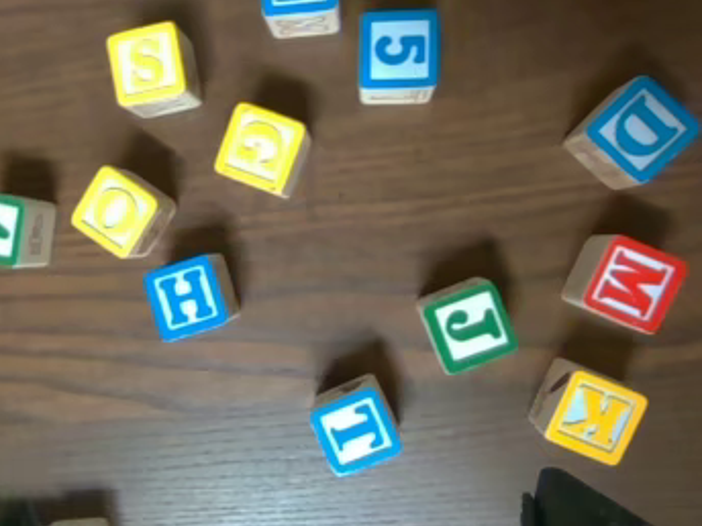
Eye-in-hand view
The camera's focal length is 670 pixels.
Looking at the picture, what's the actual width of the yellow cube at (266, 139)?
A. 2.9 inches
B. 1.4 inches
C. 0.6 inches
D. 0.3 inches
B. 1.4 inches
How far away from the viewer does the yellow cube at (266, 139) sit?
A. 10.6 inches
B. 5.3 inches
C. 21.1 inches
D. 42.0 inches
A. 10.6 inches
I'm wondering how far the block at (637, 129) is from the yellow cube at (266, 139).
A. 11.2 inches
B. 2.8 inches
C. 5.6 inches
C. 5.6 inches
